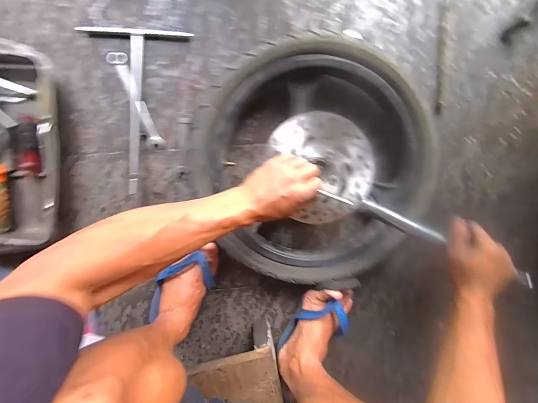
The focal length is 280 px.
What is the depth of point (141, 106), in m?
0.513
